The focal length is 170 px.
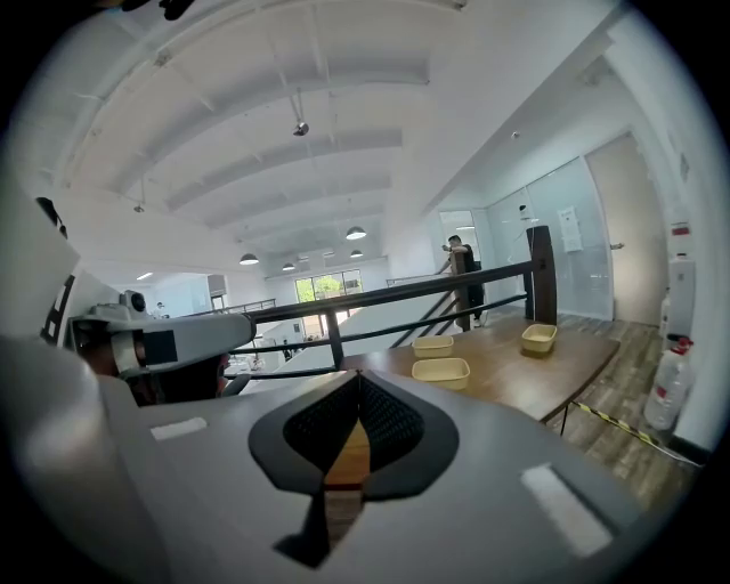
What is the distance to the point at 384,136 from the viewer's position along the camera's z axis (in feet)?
8.309

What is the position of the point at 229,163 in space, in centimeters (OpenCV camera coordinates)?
(-241.3, -230.2, 229.9)

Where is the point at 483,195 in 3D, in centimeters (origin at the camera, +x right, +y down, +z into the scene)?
(266.5, -203.7, 304.9)

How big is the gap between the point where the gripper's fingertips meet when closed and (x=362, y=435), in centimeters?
35.6

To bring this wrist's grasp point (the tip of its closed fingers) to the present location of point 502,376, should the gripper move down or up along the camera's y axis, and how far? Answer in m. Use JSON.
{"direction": "down", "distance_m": 0.208}

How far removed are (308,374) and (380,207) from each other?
498.9 cm

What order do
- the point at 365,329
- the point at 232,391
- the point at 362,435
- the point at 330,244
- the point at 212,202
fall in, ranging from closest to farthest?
the point at 362,435
the point at 232,391
the point at 365,329
the point at 212,202
the point at 330,244

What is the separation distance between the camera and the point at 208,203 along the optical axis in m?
2.969

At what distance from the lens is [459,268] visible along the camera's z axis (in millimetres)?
2270

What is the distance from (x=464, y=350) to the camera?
62.5cm

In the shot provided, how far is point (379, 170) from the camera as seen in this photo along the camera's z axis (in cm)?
342.2

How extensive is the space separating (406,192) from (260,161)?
291.6 centimetres

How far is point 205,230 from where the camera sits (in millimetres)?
3701

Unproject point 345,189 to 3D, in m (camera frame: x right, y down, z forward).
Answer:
(-0.394, -2.427, 3.896)

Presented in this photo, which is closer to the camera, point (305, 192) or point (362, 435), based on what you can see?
point (362, 435)

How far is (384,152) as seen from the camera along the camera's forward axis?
288.8cm

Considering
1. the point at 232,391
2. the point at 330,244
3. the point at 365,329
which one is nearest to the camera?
the point at 232,391

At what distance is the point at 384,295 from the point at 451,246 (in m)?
2.022

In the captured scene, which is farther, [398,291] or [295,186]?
[295,186]

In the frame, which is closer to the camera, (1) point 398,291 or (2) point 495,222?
(1) point 398,291

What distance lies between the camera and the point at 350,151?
274.7 centimetres

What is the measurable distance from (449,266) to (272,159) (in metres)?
3.791

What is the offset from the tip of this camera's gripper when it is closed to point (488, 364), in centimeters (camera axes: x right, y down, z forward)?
(44.1, 20.5, 37.5)

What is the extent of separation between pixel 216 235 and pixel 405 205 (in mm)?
5255

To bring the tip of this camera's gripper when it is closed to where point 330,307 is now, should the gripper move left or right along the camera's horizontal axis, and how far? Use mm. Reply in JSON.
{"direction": "left", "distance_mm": 152}

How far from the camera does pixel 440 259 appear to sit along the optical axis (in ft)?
10.444

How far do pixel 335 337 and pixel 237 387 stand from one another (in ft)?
1.781
